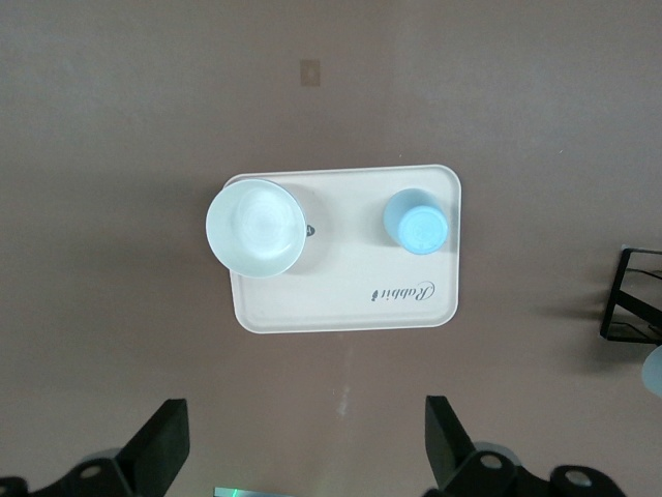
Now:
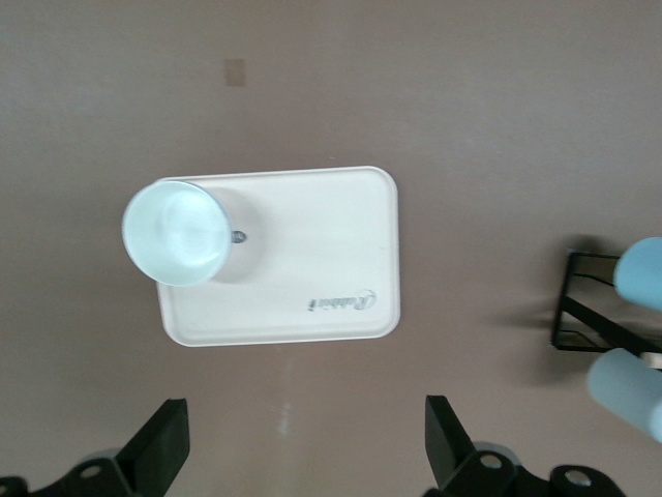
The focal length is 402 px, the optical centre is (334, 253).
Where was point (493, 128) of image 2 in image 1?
[557, 129]
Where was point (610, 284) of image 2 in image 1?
[661, 278]
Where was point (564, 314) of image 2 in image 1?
[616, 306]
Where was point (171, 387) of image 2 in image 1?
[237, 371]
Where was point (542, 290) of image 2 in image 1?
[595, 284]
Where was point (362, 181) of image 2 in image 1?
[428, 179]
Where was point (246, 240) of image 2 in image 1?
[314, 234]
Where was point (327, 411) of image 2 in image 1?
[384, 394]
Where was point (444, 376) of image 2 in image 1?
[496, 363]
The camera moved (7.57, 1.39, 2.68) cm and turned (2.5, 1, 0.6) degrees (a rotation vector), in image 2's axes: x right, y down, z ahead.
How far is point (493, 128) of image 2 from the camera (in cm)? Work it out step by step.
Same point in image 1: (557, 129)
Lens distortion: small
Corrected for the turn = (557, 129) rotated by (-2.5, -1, -0.6) degrees = (544, 147)
Parallax in x = 544 − 493 = 51 px
Pixels from centre = 544 − 334 = 210 px
Depth = (focal length × move right − pixels from centre × move ahead) / parallax = (402 × 7.57 − 210 × 2.68) / 51 = (3043.14 − 562.8) / 51 = 2480.34 / 51 = 48.6 cm
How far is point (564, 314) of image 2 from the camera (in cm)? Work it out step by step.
Same point in image 1: (616, 306)
Lens distortion: small
Corrected for the turn = (616, 306) rotated by (-2.5, -1, -0.6) degrees = (608, 320)
Parallax in x = 608 − 564 = 44 px
Pixels from centre = 608 − 334 = 274 px
Depth = (focal length × move right − pixels from centre × move ahead) / parallax = (402 × 7.57 − 274 × 2.68) / 44 = (3043.14 − 734.32) / 44 = 2308.82 / 44 = 52.5 cm
